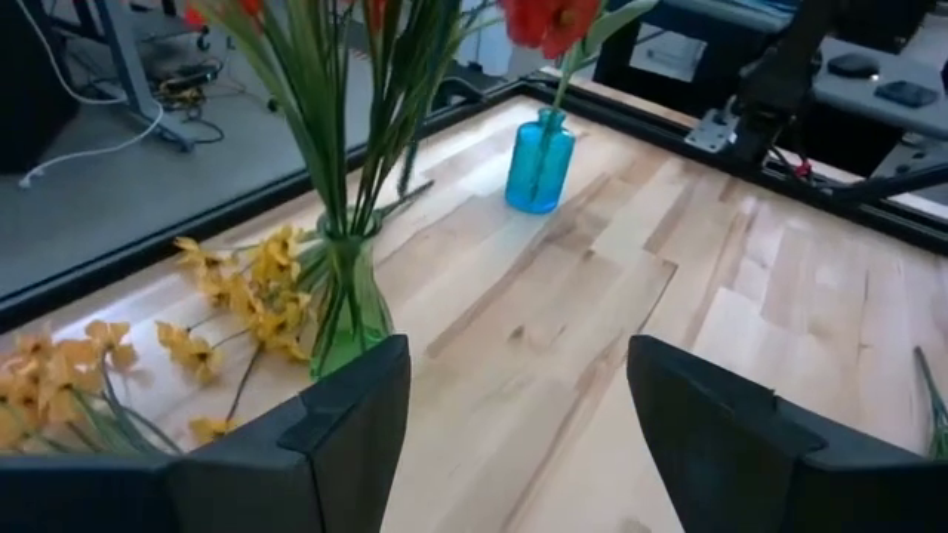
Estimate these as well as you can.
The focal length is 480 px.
Question: Move the end effector until it points at the small blue vase near [544, 145] — how far in each direction, sideways and vertical in millimeters? No need to be exact. Use a full sentence.
Answer: The gripper is lined up with the small blue vase near [544, 145] once it moves 58 mm to the right and 7 mm up.

Question: Move the end effector until it points at the stem near [245, 378] — how far in each direction, sideways and vertical in millimeters? No need to be exact. Use a full sentence.
Answer: The gripper is lined up with the stem near [245, 378] once it moves 172 mm to the left and 127 mm down.

